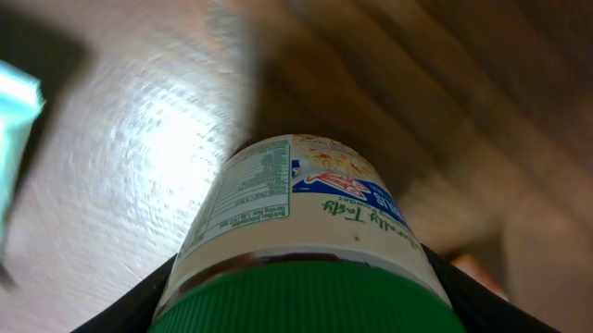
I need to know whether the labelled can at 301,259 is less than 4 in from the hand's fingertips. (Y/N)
Y
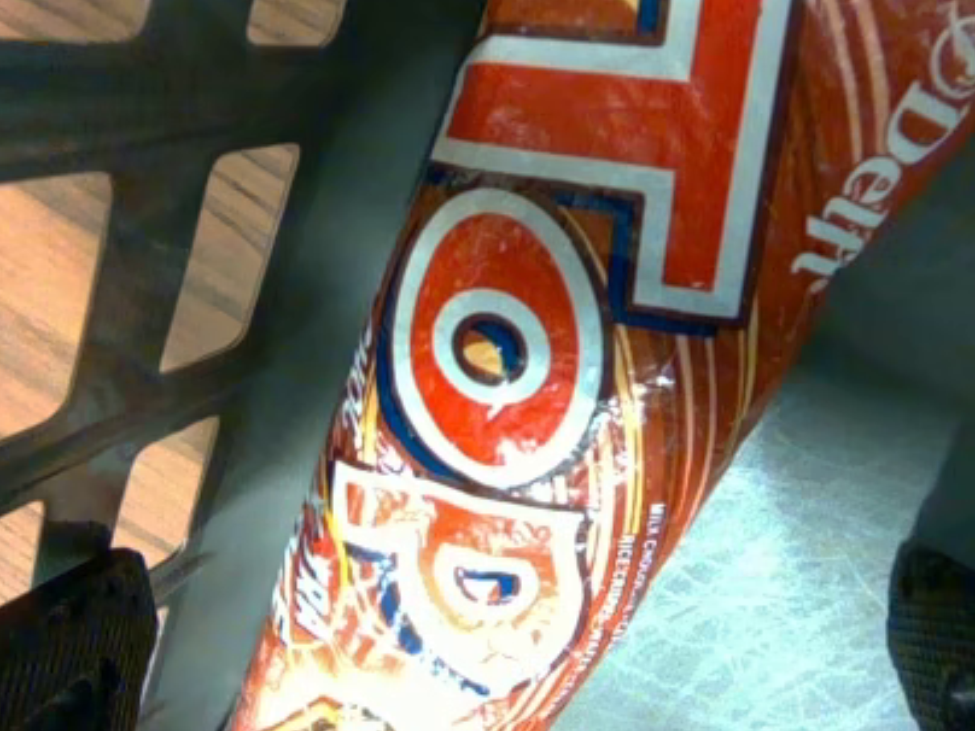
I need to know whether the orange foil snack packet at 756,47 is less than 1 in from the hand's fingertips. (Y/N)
N
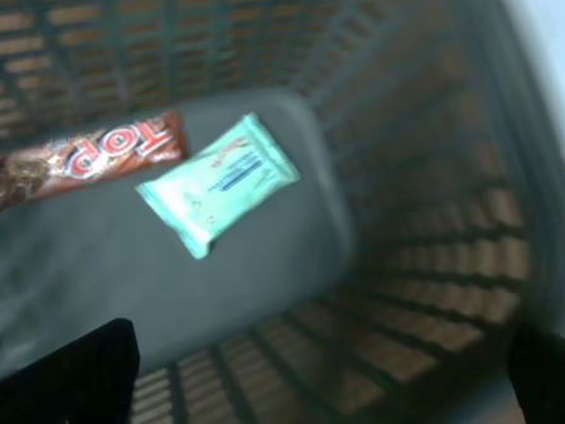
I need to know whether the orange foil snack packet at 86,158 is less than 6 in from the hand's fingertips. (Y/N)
N
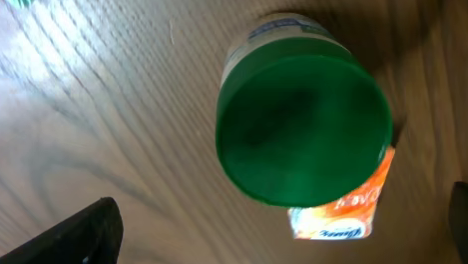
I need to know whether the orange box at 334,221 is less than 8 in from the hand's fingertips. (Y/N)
Y
